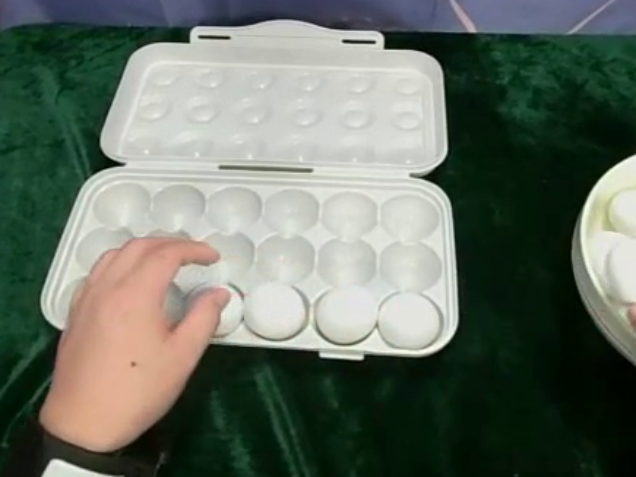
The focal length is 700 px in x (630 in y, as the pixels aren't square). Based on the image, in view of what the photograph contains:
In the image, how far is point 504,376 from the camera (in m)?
0.523

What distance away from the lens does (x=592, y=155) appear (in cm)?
61.8

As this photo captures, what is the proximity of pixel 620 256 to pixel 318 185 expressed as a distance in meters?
0.244

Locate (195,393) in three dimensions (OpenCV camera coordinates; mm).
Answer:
(-88, 120, 522)

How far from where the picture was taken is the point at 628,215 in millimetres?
534

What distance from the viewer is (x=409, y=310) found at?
20.35 inches

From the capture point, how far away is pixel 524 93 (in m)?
0.658

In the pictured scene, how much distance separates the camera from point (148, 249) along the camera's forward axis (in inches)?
17.06

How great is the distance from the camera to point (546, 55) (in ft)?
2.248

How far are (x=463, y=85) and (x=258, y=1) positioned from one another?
22.6 centimetres

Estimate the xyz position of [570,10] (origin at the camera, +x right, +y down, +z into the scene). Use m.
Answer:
(0.246, -0.244, 0.656)

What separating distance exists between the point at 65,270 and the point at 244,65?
0.900 ft

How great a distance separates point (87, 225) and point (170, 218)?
66mm

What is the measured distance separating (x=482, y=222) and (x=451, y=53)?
0.220 metres

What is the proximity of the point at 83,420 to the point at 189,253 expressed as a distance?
12.1 centimetres

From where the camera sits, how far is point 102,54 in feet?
2.324

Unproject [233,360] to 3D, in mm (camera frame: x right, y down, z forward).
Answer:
(-62, 97, 532)

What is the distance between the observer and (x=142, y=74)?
0.651 meters
